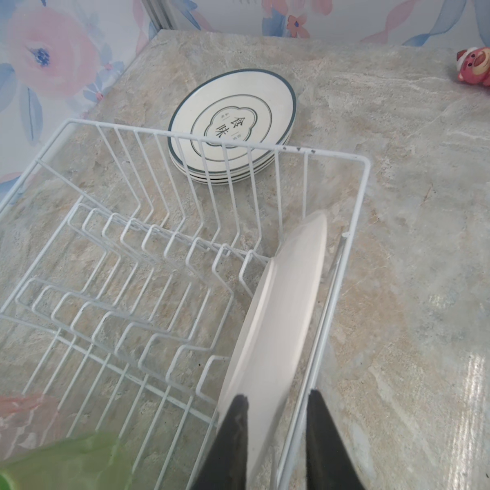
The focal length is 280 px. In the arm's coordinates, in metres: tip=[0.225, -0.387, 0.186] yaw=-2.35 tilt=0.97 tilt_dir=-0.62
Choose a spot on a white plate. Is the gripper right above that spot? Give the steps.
White plate: at (240, 106)
Spot straight below the gripper: (268, 410)
Offset right in the image ≈ -0.072 m
Offset up in the image ≈ 0.356 m
Image right, in the arm's axes = (cos(yaw), sin(yaw)) = (cos(-2.35), sin(-2.35)) = (-0.703, -0.711)
Image up, in the arm's axes = (-sin(yaw), cos(yaw)) = (0.711, -0.703)
Move = offset right × image right + offset up × image up = -0.072 × (-0.703, -0.711) + 0.356 × (0.711, -0.703) = (0.304, -0.199) m
Goal = tip + move = (0.225, -0.387) + (0.304, -0.199) = (0.529, -0.586) m
Distance to move = √(0.304² + (-0.199)²) = 0.363 m
Lined up (within 0.02 m)? 0.363 ≥ 0.02, so no
